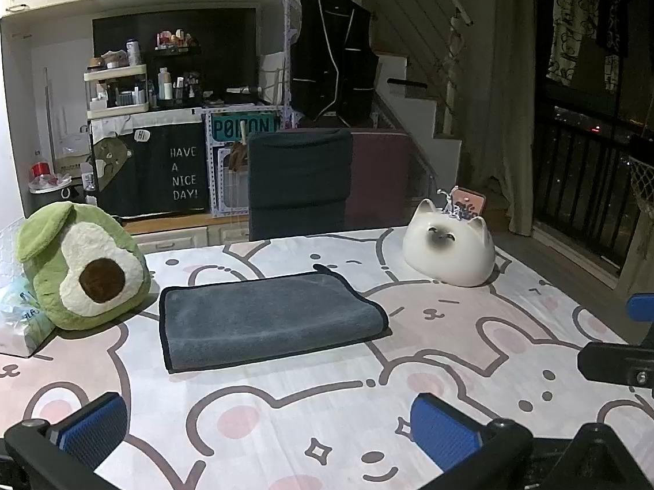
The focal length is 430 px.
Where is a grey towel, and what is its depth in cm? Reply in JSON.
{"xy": [269, 319], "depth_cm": 59.4}
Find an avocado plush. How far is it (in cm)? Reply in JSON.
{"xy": [79, 268], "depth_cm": 55.7}
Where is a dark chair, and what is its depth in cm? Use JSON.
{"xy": [299, 181], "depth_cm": 144.4}
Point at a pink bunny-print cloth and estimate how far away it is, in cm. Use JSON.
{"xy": [299, 422], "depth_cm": 45.1}
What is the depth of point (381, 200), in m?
2.260
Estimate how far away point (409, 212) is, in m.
2.611
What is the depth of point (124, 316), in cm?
62.3
